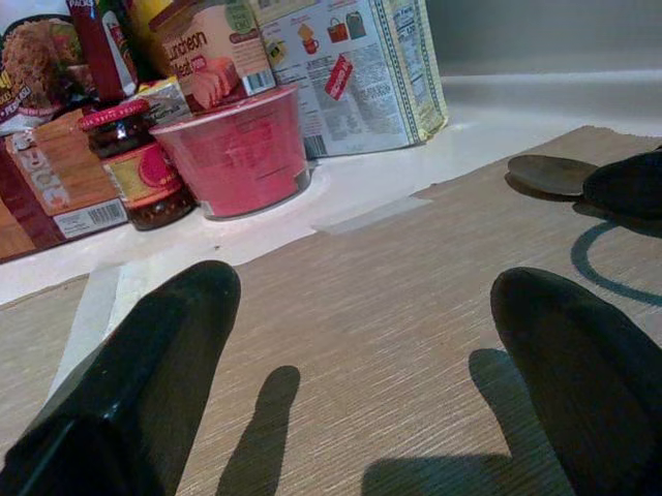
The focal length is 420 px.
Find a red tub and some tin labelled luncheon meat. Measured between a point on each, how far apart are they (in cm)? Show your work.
Red tub: at (238, 155), depth: about 32.3 cm
Tin labelled luncheon meat: at (210, 38), depth: about 29.6 cm
Difference in the image plane: about 7.9 cm
Depth difference = 32.3 - 29.6 = 2.7 cm
Total distance = sqrt(difference in the image plane^2 + depth difference^2) = sqrt(7.9^2 + 2.7^2) = 8.3 cm
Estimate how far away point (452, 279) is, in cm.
19.0
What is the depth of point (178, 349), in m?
0.070
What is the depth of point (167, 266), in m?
0.298
